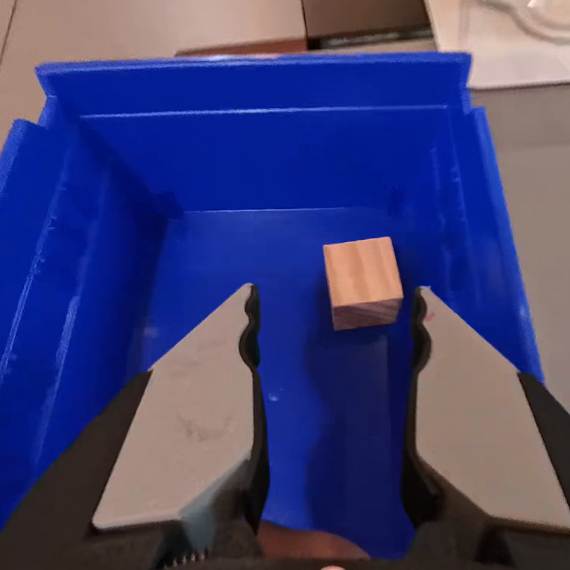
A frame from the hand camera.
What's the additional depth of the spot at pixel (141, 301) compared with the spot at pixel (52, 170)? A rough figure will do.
5 centimetres

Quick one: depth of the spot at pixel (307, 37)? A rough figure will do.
37 centimetres

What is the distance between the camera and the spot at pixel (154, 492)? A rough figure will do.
7 centimetres

